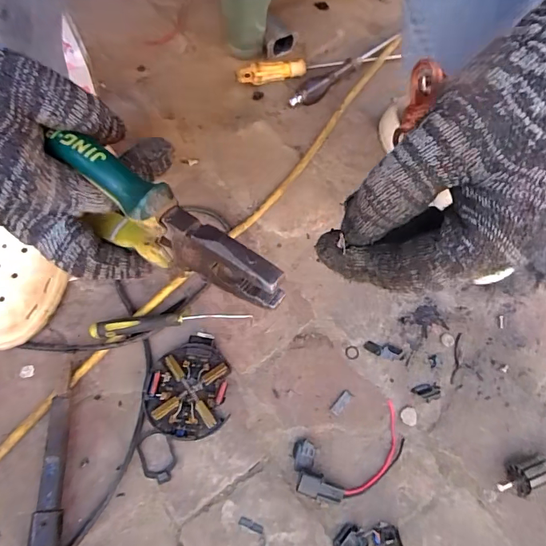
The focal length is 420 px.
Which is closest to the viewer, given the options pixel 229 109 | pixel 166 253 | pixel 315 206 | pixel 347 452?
pixel 166 253

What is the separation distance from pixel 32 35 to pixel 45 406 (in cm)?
32.2

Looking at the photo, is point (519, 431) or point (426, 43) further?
point (519, 431)

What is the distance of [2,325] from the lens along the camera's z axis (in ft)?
1.32

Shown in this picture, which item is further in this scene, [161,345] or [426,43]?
[161,345]

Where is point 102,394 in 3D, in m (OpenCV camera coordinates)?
(-0.171, 0.121, 0.426)

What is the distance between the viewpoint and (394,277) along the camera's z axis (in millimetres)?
186

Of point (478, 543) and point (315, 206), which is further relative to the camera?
point (315, 206)

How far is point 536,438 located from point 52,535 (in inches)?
17.96

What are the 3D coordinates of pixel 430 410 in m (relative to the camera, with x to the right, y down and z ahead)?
(0.160, 0.140, 0.433)

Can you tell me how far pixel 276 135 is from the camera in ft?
1.82

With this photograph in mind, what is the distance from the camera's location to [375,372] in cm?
44.5

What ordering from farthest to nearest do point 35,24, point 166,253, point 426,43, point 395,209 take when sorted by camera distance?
1. point 426,43
2. point 35,24
3. point 166,253
4. point 395,209

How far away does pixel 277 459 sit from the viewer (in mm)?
410

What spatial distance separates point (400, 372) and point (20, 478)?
37.8 centimetres

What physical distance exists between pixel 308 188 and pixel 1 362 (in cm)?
38.8

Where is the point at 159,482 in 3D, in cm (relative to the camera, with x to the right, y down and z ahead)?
(-10.4, 19.3, 39.3)

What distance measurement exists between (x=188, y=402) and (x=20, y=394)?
16.6 centimetres

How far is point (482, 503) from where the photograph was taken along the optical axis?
401 millimetres

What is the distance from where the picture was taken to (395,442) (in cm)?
42.0

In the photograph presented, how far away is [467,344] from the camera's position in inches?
18.25

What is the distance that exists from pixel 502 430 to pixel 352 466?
158mm

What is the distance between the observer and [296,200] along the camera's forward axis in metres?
0.52
